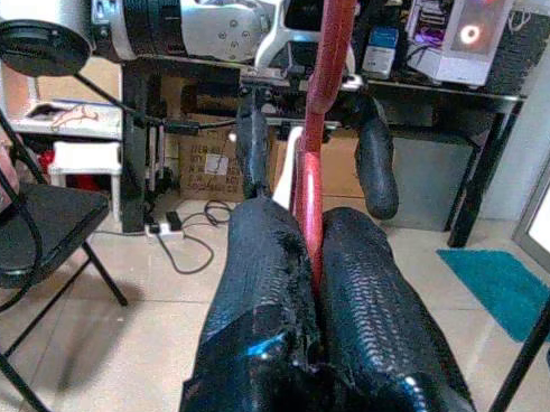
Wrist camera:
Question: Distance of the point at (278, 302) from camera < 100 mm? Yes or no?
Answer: Yes.

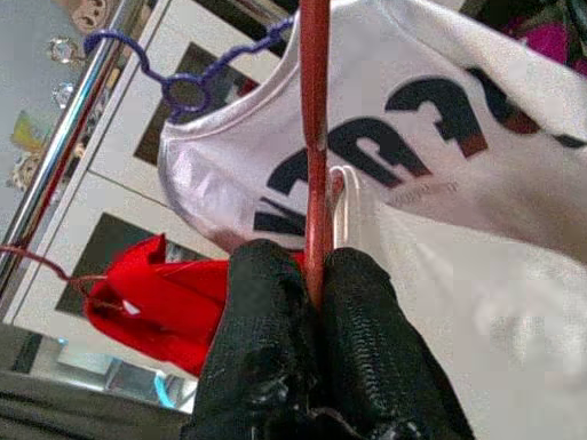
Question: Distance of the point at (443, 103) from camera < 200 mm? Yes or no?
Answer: No.

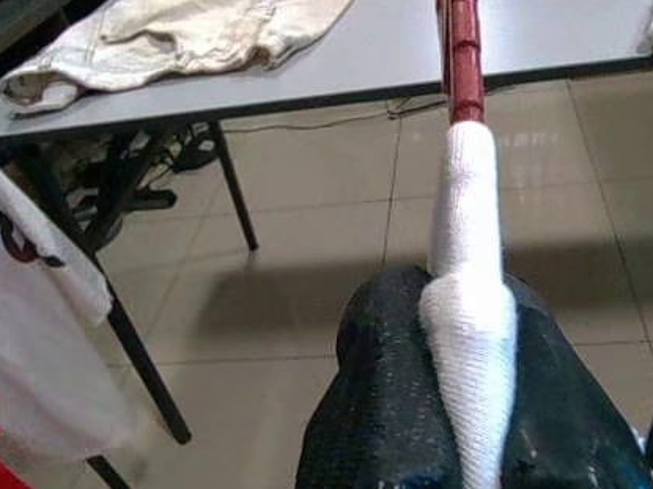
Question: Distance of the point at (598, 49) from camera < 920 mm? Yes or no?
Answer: Yes.

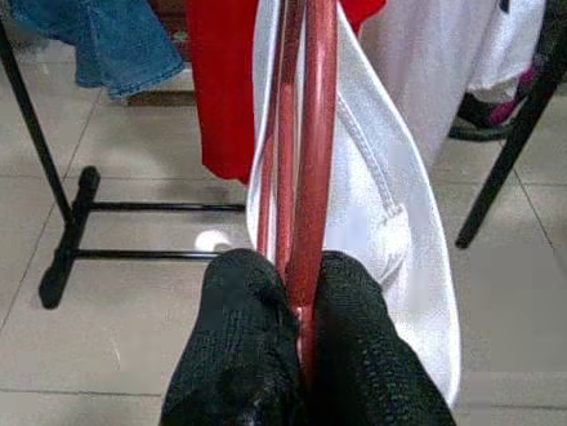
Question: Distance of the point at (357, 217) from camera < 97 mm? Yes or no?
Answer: No.

